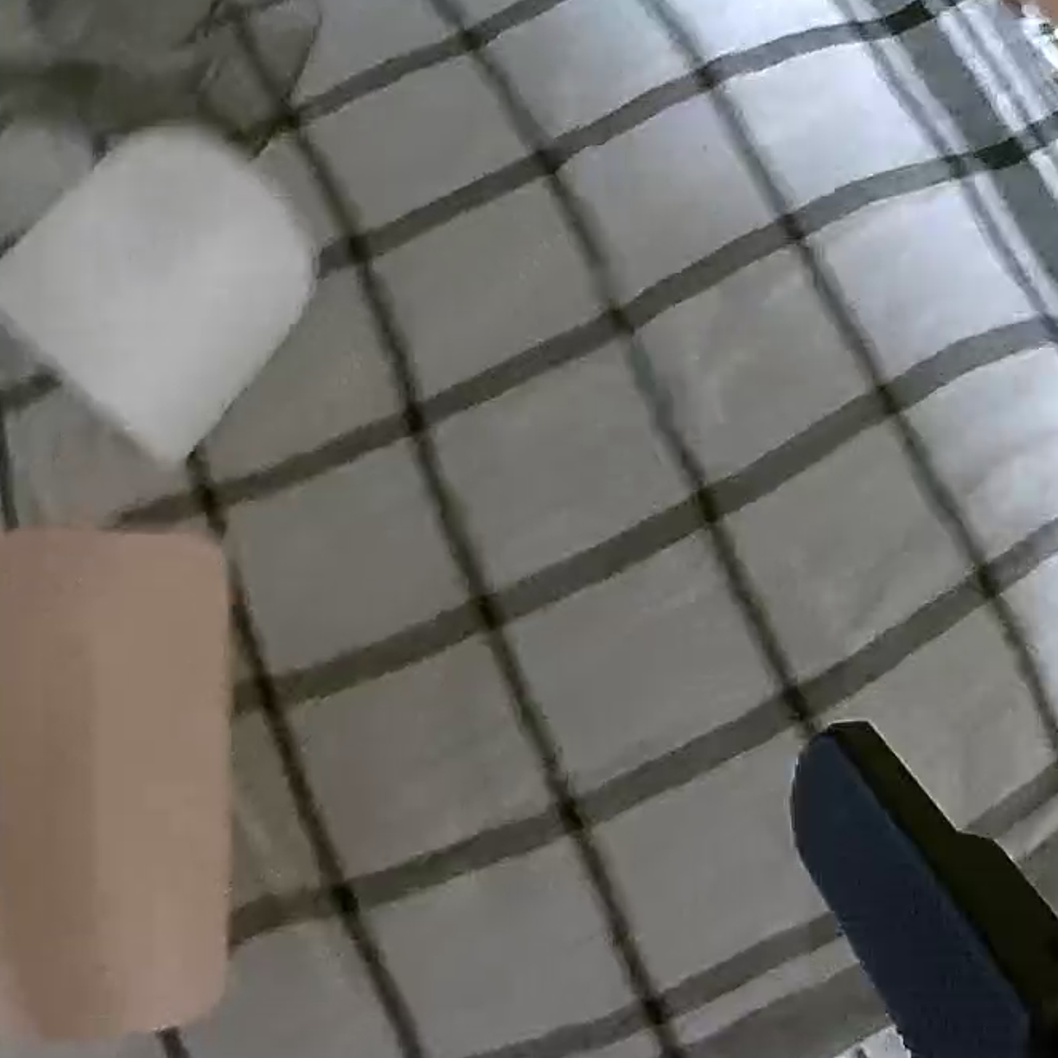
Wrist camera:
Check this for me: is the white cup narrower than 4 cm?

no

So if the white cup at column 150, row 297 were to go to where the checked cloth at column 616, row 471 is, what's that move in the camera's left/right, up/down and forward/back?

10.8 cm right, 3.9 cm down, 2.7 cm forward

